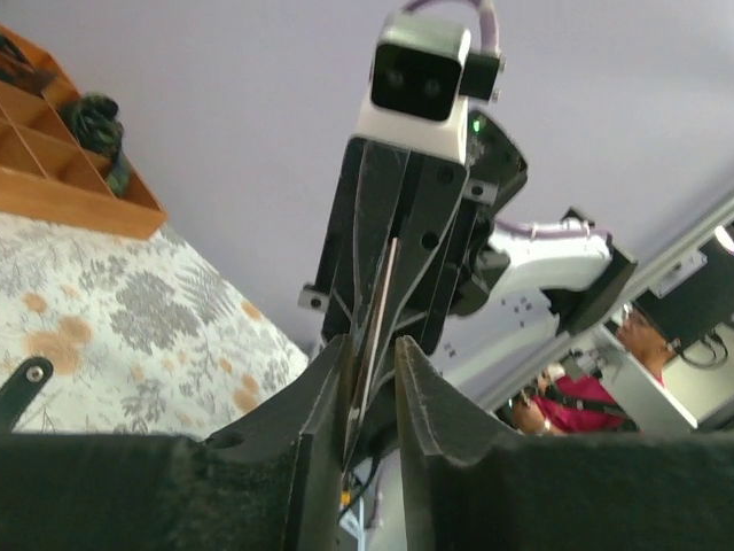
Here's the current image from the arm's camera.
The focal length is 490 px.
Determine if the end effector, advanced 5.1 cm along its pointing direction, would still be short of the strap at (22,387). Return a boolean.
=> True
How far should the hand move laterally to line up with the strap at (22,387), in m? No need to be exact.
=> 0.24 m left
